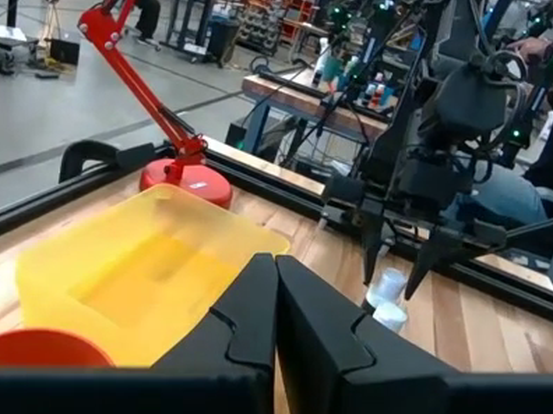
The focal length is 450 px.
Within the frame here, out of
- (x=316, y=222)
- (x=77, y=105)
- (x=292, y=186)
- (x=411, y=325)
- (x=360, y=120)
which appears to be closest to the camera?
(x=411, y=325)

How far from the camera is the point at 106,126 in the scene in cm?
312.3

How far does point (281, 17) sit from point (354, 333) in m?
4.949

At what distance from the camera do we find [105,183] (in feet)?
2.138

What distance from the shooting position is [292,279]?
0.295ft

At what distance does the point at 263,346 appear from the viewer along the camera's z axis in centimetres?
6.5

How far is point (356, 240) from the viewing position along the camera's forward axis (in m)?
0.769

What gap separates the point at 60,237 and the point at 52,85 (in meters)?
3.597

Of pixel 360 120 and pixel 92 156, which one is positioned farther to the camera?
pixel 360 120

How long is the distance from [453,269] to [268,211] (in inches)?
12.21

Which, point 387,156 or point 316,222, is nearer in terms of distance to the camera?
point 387,156

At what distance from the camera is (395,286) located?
483mm

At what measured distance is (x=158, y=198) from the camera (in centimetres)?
57.0

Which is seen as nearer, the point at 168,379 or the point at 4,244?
the point at 168,379

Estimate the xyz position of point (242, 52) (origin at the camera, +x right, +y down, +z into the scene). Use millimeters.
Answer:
(-389, -1728, 5020)

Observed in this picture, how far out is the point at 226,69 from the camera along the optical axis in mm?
5132

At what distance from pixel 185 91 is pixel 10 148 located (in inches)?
78.37

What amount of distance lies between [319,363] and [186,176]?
2.153 ft

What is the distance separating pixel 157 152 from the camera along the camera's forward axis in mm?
743

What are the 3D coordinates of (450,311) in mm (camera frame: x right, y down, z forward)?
(242, 147, 661)

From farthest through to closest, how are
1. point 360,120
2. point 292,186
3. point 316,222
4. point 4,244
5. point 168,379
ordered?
point 360,120, point 292,186, point 316,222, point 4,244, point 168,379

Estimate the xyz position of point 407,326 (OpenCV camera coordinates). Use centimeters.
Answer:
(16.3, 15.1, 58.9)

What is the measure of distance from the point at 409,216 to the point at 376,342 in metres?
0.440
